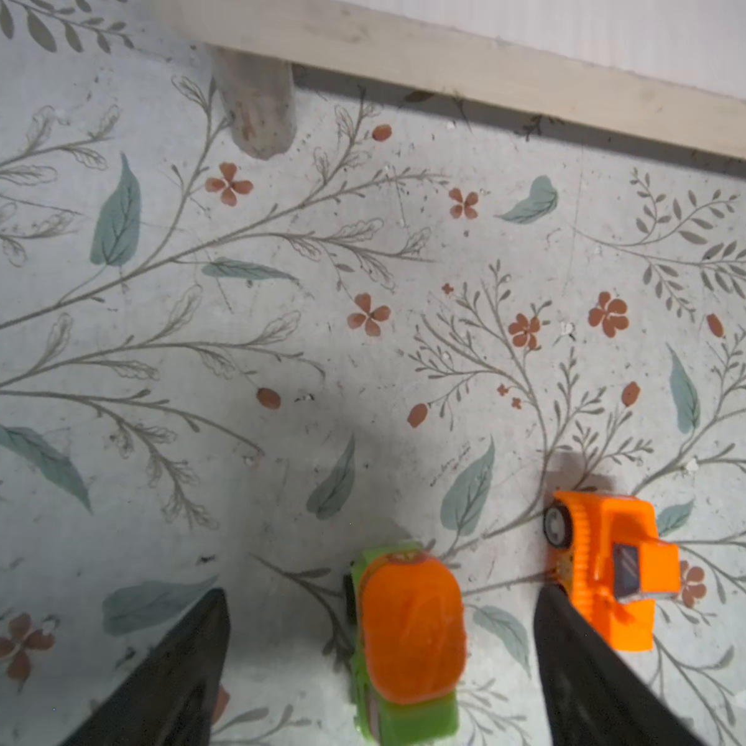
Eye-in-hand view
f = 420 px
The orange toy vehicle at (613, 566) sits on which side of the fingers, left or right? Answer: right
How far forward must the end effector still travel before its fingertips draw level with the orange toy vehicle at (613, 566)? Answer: 2.4 centimetres
